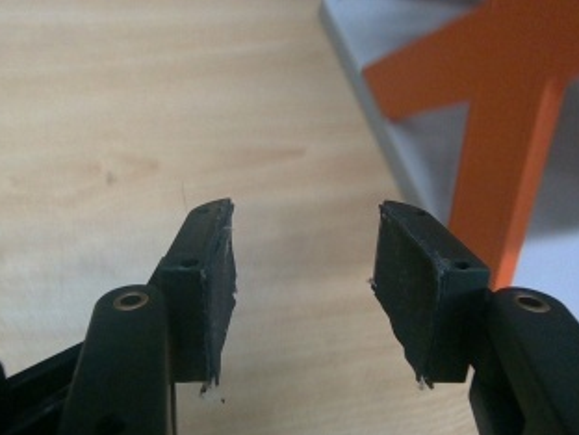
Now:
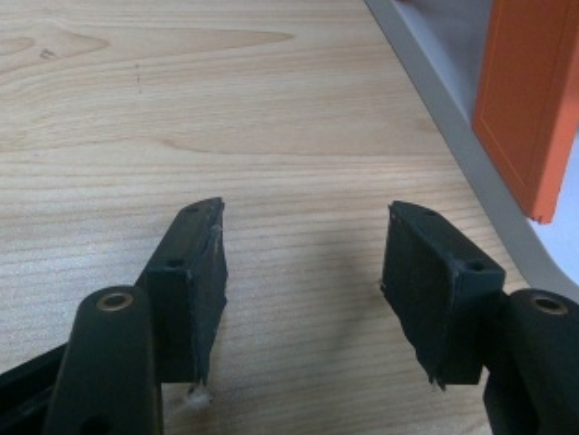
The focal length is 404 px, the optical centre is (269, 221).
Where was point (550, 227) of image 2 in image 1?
hidden
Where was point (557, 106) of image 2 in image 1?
[502, 250]
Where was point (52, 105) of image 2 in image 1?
[119, 225]
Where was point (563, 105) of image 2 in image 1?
[506, 249]
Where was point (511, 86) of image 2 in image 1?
[472, 223]
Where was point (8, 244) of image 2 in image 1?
hidden
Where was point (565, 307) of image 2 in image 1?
on the gripper
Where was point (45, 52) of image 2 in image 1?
[110, 177]
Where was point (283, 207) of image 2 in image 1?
[299, 311]
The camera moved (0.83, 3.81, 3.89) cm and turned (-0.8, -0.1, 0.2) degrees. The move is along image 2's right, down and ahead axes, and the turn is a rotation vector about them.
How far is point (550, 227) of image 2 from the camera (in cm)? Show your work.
Same point in image 1: hidden, so can't triangulate
Depth ≈ 11.8 cm
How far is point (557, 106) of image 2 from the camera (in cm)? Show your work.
Same point in image 1: (502, 250)
Lens distortion: small
Corrected for the turn = (502, 250) rotated by (0.8, 0.1, -0.2) degrees = (503, 244)
Shift in y = 244 − 106 = 138 px
Pixels from centre = 244 − 221 = 23 px
Depth = (focal length × move down − pixels from centre × move ahead) / shift = (404 × 3.81 − 23 × 3.89) / 138 = (1539.24 − 89.47) / 138 = 1449.77 / 138 = 10.5 cm
